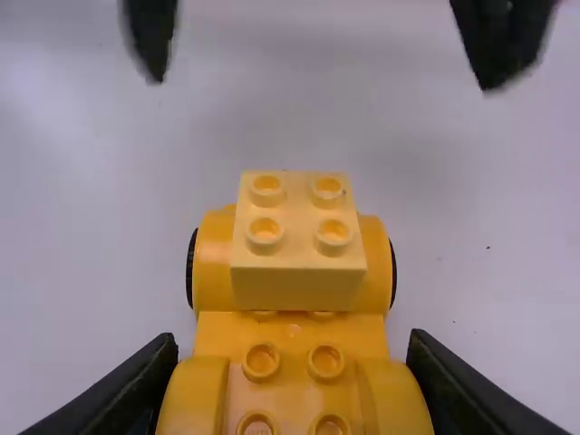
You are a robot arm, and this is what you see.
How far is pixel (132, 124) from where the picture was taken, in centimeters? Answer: Approx. 18.7 cm
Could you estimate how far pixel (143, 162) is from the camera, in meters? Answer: Approx. 0.168 m
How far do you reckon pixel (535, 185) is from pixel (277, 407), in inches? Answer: Approx. 6.5 in
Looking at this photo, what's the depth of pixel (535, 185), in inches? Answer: Approx. 6.8 in
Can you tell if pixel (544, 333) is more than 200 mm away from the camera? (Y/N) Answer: N
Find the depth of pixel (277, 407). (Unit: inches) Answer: Approx. 3.2 in
